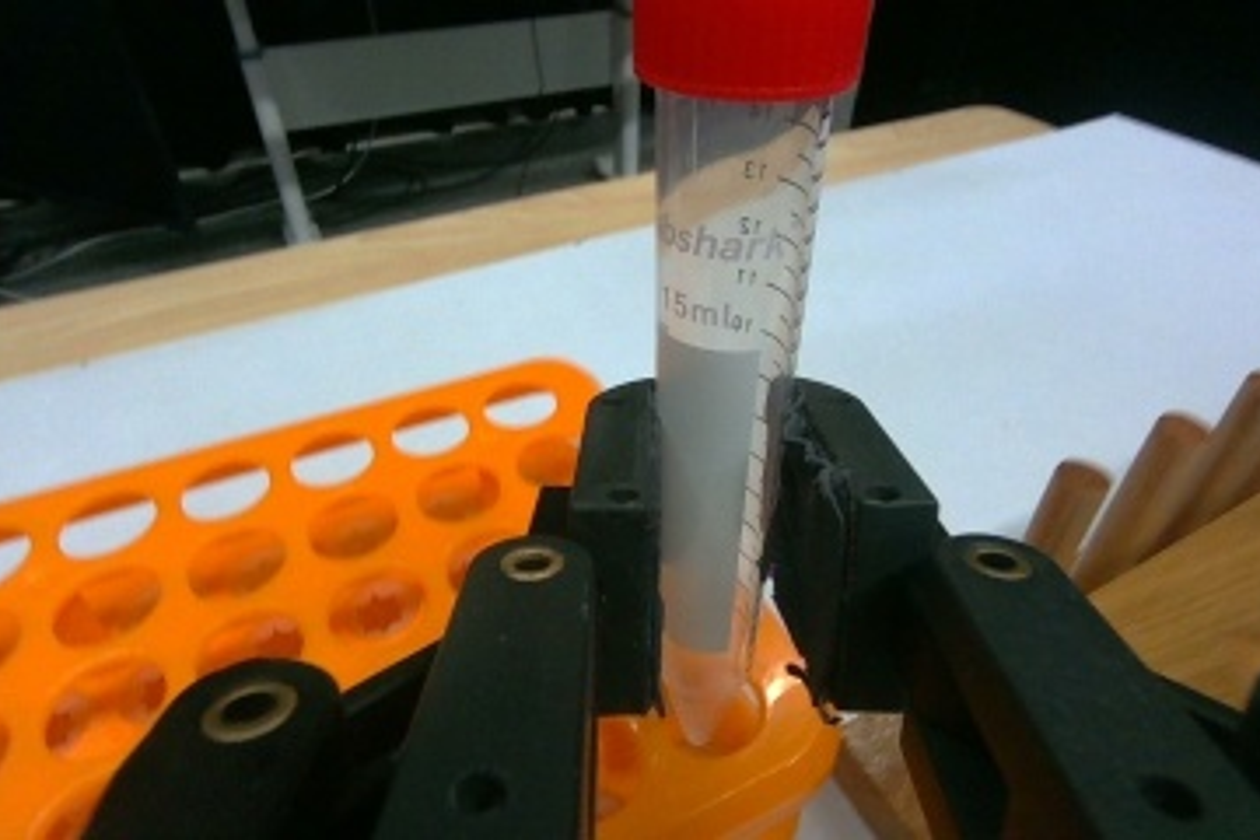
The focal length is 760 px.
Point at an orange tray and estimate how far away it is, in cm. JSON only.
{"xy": [285, 544], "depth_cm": 15.2}
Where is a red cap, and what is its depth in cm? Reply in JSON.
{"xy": [764, 50], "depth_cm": 5.9}
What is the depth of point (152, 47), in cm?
162.6
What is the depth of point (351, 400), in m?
0.26
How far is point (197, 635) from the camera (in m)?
0.14
